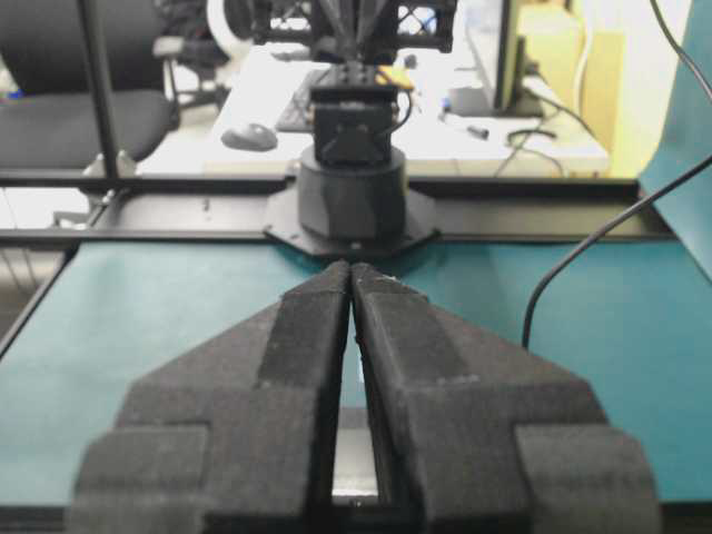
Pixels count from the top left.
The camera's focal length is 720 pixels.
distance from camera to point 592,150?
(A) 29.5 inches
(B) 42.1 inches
(B)
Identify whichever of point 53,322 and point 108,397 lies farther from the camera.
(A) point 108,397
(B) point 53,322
(B)
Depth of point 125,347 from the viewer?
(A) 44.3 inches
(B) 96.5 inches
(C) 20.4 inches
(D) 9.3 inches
(C)
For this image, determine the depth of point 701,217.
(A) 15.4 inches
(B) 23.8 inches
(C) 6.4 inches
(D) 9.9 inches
(B)
